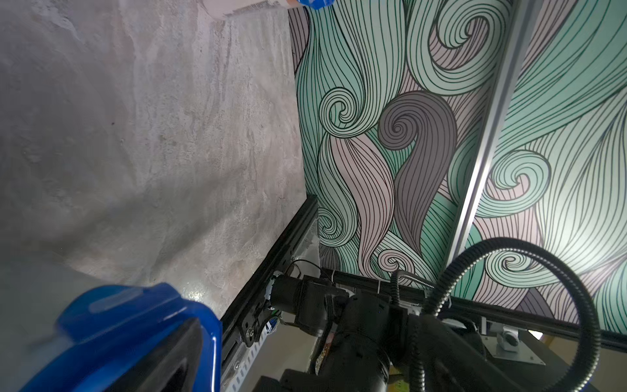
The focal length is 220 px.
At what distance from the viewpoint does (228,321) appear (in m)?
0.347

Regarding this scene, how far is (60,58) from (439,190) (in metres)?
0.658

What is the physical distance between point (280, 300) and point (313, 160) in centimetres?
36.4

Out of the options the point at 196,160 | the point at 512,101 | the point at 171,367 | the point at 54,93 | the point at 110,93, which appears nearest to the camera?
the point at 171,367

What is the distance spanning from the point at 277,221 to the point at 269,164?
4.66 inches

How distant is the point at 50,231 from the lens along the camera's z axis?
15.7 cm

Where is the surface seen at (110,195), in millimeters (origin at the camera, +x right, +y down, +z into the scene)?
(-170, -4, 188)

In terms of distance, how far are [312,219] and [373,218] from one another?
0.186m

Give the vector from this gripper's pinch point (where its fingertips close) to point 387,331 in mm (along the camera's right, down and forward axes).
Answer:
(80, 76, 131)

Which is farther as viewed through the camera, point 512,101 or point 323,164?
point 323,164

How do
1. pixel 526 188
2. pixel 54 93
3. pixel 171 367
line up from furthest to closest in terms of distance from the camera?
1. pixel 526 188
2. pixel 54 93
3. pixel 171 367

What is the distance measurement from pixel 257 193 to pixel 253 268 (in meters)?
0.128

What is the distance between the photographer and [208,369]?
0.112 metres

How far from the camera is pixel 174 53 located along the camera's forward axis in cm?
22.9

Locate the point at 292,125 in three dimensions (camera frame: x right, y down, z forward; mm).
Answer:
(-38, -157, 492)

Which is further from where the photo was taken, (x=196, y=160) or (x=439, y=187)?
(x=439, y=187)

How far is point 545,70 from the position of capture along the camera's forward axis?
408 millimetres

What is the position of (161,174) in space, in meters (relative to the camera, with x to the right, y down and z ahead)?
(-0.153, -0.024, 0.227)

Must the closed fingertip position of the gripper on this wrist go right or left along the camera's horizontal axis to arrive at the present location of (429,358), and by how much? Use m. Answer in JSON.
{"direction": "right", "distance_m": 0.046}

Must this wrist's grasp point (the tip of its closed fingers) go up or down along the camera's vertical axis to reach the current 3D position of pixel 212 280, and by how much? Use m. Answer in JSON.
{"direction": "down", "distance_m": 0.055}

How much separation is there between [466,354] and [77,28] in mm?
287

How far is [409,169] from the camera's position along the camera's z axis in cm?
56.4

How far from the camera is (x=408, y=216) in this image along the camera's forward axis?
0.623m

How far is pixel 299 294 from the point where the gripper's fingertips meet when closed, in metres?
0.342

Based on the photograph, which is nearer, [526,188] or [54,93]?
[54,93]

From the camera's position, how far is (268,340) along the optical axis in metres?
0.471

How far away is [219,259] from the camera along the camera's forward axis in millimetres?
320
